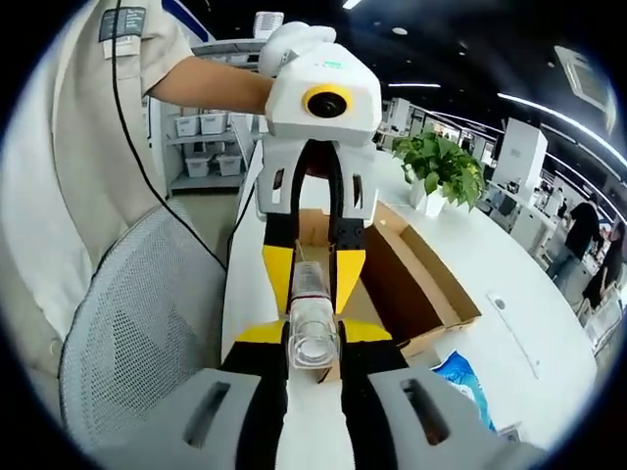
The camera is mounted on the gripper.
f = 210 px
Depth check: is the spot at x=167, y=304 in front of the spot at x=185, y=233 from the camera's point of view? Reply YES or NO. -> YES
Of the spot at x=386, y=164 and the spot at x=320, y=363, which is a longer way from the camera? -> the spot at x=386, y=164
The spot at x=310, y=389 nearer to the lens than the spot at x=224, y=160? Reply YES or NO. -> YES
How far does the spot at x=205, y=179 lie from the point of view of this shot? -> 2281mm
Measure the straight-line distance from the spot at x=310, y=389 to the spot at x=386, y=164. -> 1380mm
Calculate the distance from the spot at x=205, y=179 to the spot at x=320, y=363. -> 2676mm
